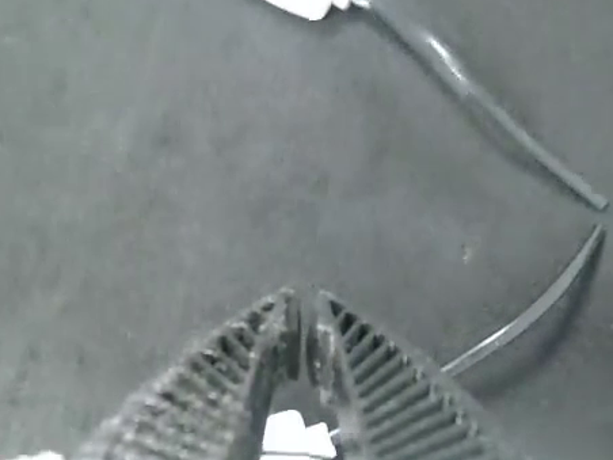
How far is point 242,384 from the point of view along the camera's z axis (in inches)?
4.02

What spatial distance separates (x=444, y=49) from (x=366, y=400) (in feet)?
0.576

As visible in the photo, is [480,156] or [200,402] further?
[480,156]

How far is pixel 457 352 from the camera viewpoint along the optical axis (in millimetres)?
215

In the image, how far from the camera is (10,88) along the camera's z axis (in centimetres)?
26.2

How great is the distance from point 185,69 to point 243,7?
0.035 meters

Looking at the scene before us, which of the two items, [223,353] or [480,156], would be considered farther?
[480,156]

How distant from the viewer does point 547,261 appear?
21.7 cm

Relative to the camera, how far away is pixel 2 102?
0.262m

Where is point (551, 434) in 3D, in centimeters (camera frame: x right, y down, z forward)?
(8.3, 7.0, 20.5)

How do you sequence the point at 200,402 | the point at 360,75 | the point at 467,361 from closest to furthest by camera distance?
1. the point at 200,402
2. the point at 467,361
3. the point at 360,75

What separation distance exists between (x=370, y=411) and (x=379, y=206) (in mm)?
138

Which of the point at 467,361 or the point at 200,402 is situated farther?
the point at 467,361

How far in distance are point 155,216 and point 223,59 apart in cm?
6.9

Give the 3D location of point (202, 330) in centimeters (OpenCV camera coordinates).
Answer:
(-3.8, 3.7, 23.0)

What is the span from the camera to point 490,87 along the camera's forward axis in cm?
23.3

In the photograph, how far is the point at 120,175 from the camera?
0.247 metres

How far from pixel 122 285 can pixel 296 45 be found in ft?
0.379

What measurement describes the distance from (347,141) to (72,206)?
0.111 meters

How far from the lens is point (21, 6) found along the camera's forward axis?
10.62 inches

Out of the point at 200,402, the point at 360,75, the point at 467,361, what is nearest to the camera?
the point at 200,402

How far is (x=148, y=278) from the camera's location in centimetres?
23.7

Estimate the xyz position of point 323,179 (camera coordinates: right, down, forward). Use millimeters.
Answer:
(6, -19, 235)
